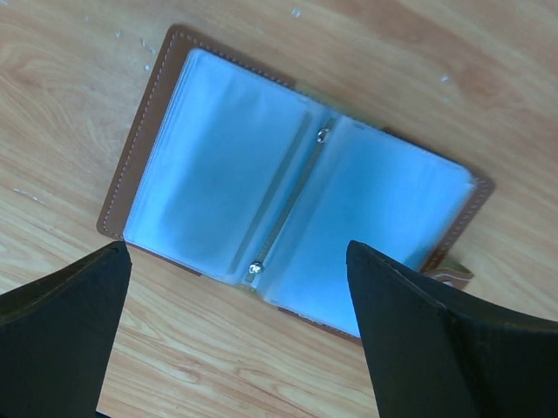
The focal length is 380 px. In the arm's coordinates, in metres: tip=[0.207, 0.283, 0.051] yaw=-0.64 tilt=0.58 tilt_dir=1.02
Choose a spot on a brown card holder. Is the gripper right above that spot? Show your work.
Brown card holder: pixel (133, 166)
Going straight down, the gripper lands at: (229, 229)
Offset right in the picture ≈ -0.047 m
Offset up in the picture ≈ 0.028 m
Picture right, in the arm's axes = (cos(yaw), sin(yaw)) = (cos(-0.64), sin(-0.64)) = (0.802, -0.597)
Picture up, in the arm's axes = (-sin(yaw), cos(yaw)) = (0.597, 0.802)
Move = offset right × picture right + offset up × picture up = -0.047 × (0.802, -0.597) + 0.028 × (0.597, 0.802) = (-0.021, 0.051) m
Target = tip + move = (0.207, 0.283) + (-0.021, 0.051) = (0.186, 0.334) m
Length of the move = √((-0.021)² + 0.051²) = 0.055 m
Lined up (within 0.02 m)? 0.055 ≥ 0.02, so no
